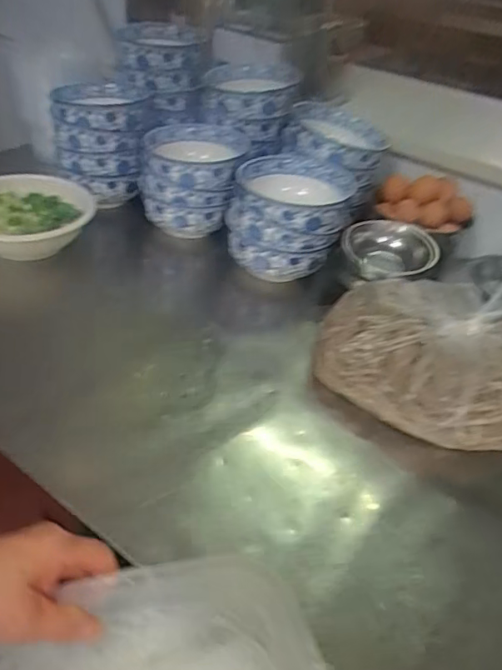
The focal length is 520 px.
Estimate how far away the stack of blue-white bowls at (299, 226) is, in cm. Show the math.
Edge pixels: (225, 217), (350, 217)
Real size: about 19.2 cm
Size in pixels = 350 - 225 = 125 px
Distance from the camera = focal length * real size / size in pixels = 520 * 19.2 / 125 = 79.9 cm
